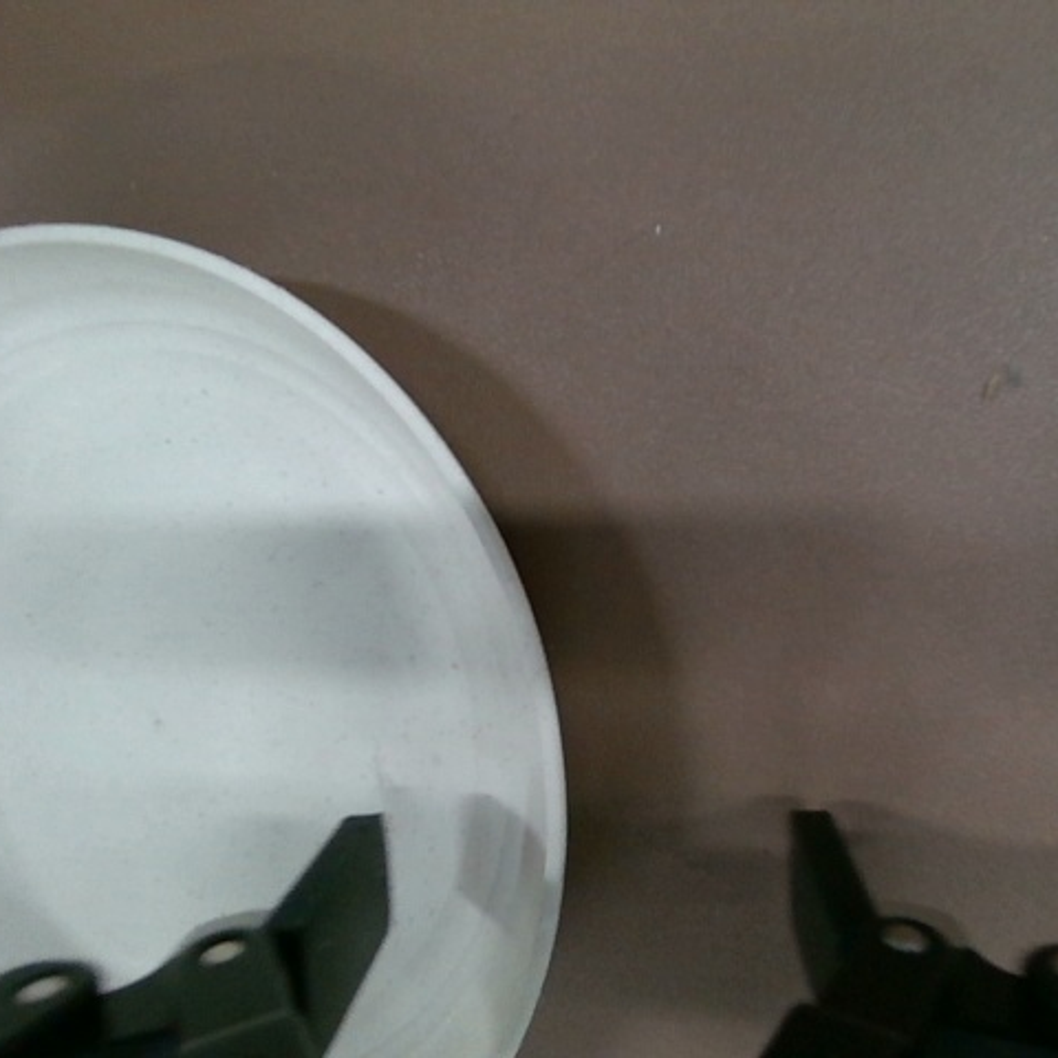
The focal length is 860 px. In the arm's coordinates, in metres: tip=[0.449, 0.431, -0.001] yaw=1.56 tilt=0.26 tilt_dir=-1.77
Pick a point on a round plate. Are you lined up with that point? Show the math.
Round plate: pixel (234, 627)
Spot straight below the gripper: (588, 843)
Gap right in the image: about -0.073 m
Gap up in the image: about 0.041 m
Image right, in the arm's axes = (cos(yaw), sin(yaw)) = (cos(1.56), sin(1.56)) = (0.011, 1.000)
Image up, in the arm's axes = (-sin(yaw), cos(yaw)) = (-1.000, 0.011)
Move = gap right * image right + gap up * image up = -0.073 * (0.011, 1.000) + 0.041 * (-1.000, 0.011) = (-0.042, -0.073) m
Goal = tip + move = (0.449, 0.431) + (-0.042, -0.073) = (0.407, 0.358) m
Distance to move = sqrt((-0.042)^2 + (-0.073)^2) = 0.084 m
Lined up (within 0.02 m)? 0.084 >= 0.02, so no
